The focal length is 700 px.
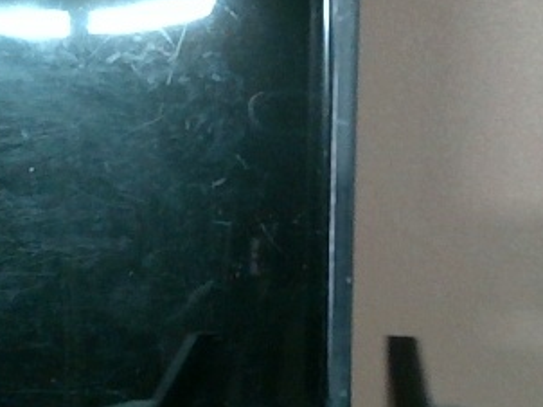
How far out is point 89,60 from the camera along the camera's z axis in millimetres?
227

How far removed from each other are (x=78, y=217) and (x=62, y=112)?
0.03 metres

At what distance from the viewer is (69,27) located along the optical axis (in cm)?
22.6

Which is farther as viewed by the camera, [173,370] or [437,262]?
[437,262]

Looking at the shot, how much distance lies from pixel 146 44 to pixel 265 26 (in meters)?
0.04

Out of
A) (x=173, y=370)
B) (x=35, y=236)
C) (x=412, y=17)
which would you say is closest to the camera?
(x=173, y=370)

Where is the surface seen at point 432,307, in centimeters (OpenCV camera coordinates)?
(5.2, 3.3, 22.3)

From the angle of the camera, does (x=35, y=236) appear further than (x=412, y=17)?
Yes

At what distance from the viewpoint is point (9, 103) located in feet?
0.76

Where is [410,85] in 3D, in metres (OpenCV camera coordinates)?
(0.044, -0.037, 0.216)

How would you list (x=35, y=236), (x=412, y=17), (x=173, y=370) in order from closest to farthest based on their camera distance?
(x=173, y=370) < (x=412, y=17) < (x=35, y=236)

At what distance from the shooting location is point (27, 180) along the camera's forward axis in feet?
0.77

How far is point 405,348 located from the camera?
0.500 feet

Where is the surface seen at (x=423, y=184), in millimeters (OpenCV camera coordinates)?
(49, -6, 219)

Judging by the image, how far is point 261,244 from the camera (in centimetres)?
22.7

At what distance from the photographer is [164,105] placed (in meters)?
0.23

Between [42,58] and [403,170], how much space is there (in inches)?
4.77

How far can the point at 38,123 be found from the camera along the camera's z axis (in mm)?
232

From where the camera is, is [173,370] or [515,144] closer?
[173,370]

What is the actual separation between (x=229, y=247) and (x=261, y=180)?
2.4cm

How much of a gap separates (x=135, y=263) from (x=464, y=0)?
13.4 centimetres

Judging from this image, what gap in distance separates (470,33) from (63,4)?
130 millimetres

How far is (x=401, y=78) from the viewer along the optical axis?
0.22 m
